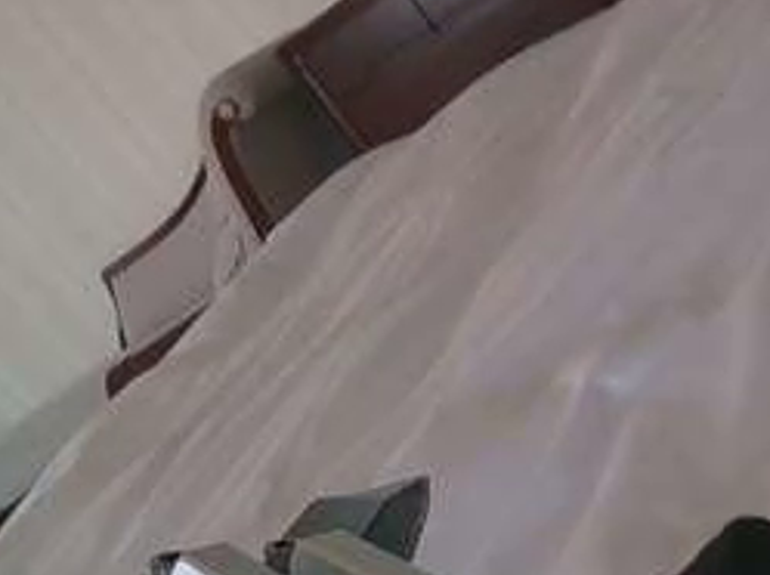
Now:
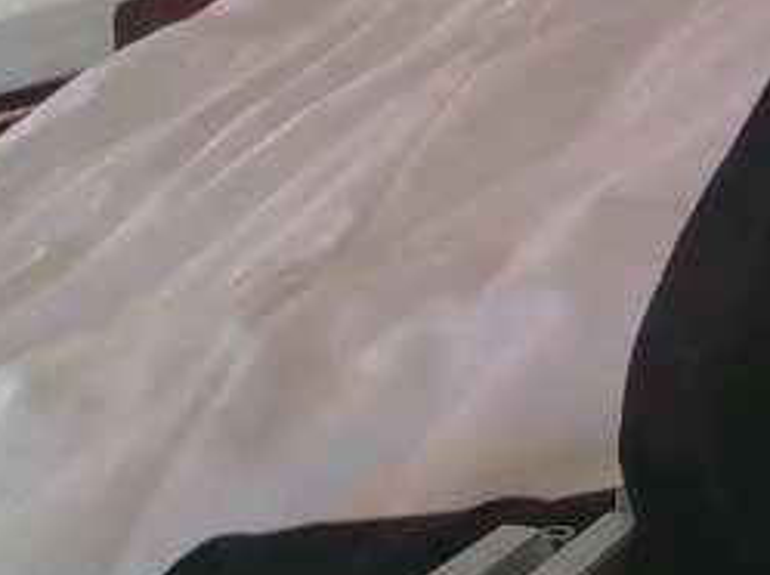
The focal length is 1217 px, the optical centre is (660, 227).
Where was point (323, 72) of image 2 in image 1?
[256, 377]
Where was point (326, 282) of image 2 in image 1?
[249, 542]
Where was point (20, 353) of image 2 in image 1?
out of view
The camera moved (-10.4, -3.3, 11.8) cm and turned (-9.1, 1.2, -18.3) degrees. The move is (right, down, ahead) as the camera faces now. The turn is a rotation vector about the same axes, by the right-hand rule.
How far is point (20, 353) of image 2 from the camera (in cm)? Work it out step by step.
In image 1: out of view, so can't triangulate
Depth by eye ≈ 50.4 cm
